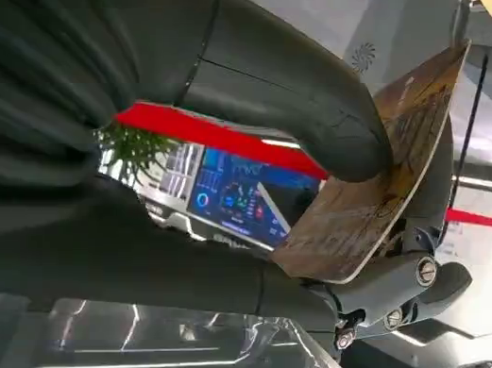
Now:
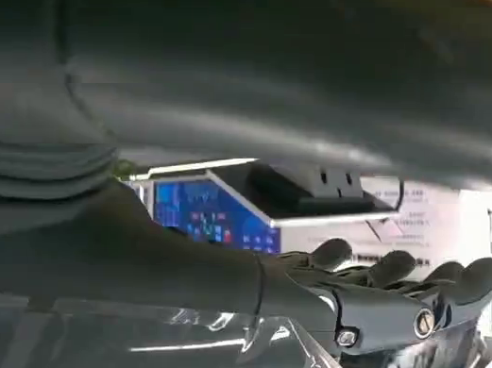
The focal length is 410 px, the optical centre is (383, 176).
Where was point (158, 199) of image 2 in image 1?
[204, 161]
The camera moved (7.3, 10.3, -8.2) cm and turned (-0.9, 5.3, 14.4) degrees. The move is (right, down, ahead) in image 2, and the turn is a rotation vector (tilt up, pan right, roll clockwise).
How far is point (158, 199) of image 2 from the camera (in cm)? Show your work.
In image 1: (204, 161)
Lens distortion: small
Corrected for the turn = (204, 161) rotated by (0.9, -5.3, -14.4) degrees = (158, 206)
Shift in y = 206 - 199 = 7 px, too small to triangulate
Estimated depth: about 814.7 cm
